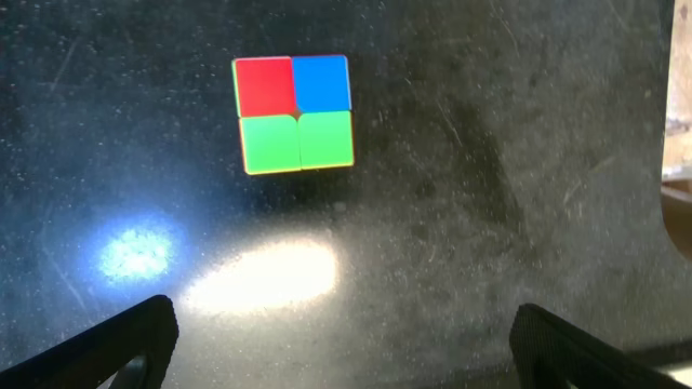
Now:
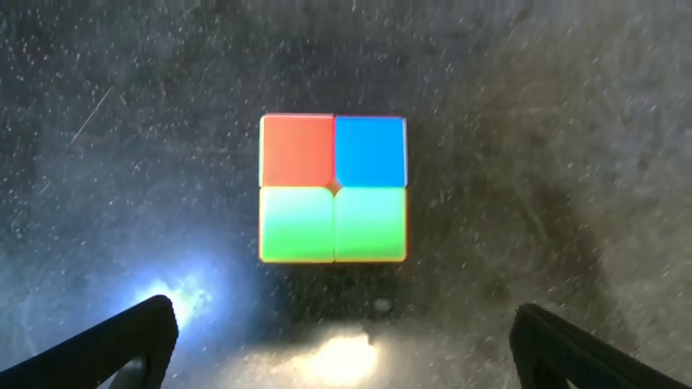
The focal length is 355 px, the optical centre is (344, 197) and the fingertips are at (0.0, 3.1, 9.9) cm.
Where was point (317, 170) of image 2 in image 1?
[282, 101]
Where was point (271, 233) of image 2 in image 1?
[252, 152]
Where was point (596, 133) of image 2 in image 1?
[499, 58]
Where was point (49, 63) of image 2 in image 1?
[8, 14]
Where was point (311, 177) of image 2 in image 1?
[278, 107]
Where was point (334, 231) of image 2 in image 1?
[299, 148]
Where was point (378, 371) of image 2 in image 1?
[341, 256]
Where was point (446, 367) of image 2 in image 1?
[390, 247]
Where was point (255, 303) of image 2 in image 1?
[239, 214]
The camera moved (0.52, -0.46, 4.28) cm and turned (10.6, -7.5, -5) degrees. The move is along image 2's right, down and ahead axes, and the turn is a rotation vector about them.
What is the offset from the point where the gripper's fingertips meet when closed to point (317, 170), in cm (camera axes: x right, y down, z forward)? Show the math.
In image 1: (282, 101)
Lens distortion: small
Without the rotation = (282, 101) rotated by (-10.6, 7.5, 5) degrees = (336, 167)
Shift in x = 336 - 317 = 19 px
Pixels from centre = 336 - 344 = -8 px
Depth = (focal length * move right - pixels from centre * move ahead) / shift = (355 * 0.52 - (-8) * 4.28) / 19 = (184.6 - (-34.24)) / 19 = 218.84 / 19 = 11.5 cm
Right of the camera = (x - centre x) * depth / focal length = (317 - 344) * 11.5 / 355 = -0.9 cm
Down from the camera = (y - centre y) * depth / focal length = (170 - 197) * 11.5 / 355 = -0.9 cm
Offset = (right, down, depth) - fingertips = (-0.9, -0.9, 11.5) - (0.0, 3.1, 9.9) = (-0.9, -4.0, 1.6) cm
Between the fingers? no
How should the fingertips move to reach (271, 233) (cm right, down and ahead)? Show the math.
In image 1: (252, 152)
Lens distortion: small
Without the rotation = (252, 152) rotated by (-10.6, 7.5, 5) degrees = (302, 213)
Shift in x = 302 - 271 = 31 px
Pixels from centre = 302 - 344 = -42 px
Depth = (focal length * move right - pixels from centre * move ahead) / shift = (355 * 0.52 - (-42) * 4.28) / 31 = (184.6 - (-179.76)) / 31 = 364.36 / 31 = 11.8 cm
Right of the camera = (x - centre x) * depth / focal length = (271 - 344) * 11.8 / 355 = -2.4 cm
Down from the camera = (y - centre y) * depth / focal length = (233 - 197) * 11.8 / 355 = 1.2 cm
Offset = (right, down, depth) - fingertips = (-2.4, 1.2, 11.8) - (0.0, 3.1, 9.9) = (-2.4, -1.9, 1.9) cm
Between the fingers? no
